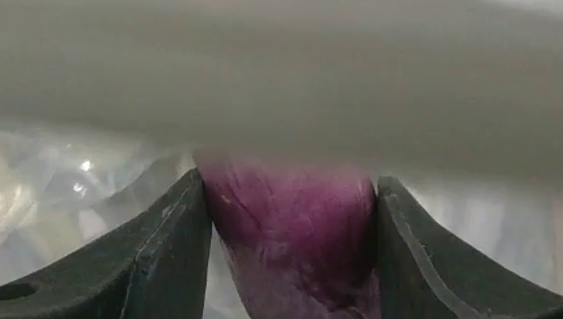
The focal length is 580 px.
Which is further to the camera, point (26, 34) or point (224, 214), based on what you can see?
point (26, 34)

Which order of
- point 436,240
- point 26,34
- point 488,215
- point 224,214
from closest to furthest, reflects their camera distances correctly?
point 436,240 < point 224,214 < point 26,34 < point 488,215

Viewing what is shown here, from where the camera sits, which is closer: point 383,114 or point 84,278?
point 84,278

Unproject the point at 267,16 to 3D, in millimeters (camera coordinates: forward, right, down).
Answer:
(193, -5, -48)

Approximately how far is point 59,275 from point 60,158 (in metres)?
0.105

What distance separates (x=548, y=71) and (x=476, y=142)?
4.2cm

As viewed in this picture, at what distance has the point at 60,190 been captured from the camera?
18.5 centimetres

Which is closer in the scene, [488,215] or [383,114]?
[383,114]

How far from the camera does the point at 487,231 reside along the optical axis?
0.794 feet

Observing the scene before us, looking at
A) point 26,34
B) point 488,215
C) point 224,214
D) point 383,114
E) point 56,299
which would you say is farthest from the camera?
point 488,215

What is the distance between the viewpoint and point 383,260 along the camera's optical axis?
0.125 metres

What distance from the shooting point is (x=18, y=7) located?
0.170 metres

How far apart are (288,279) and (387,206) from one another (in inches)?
1.05

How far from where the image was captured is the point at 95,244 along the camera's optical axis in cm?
10.0

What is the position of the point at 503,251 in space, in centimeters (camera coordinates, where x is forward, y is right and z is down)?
(24.7, 9.6, 4.0)

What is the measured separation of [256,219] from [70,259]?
43mm

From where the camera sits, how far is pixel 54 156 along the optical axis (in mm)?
183

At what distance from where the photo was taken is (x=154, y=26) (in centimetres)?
18.3

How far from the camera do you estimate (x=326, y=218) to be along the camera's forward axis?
12.6 cm

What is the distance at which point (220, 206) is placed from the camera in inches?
5.23

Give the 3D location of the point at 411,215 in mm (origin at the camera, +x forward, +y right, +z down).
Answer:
(113, 26, 11)

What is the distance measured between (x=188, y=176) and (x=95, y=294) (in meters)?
0.066

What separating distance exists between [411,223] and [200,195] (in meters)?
0.048
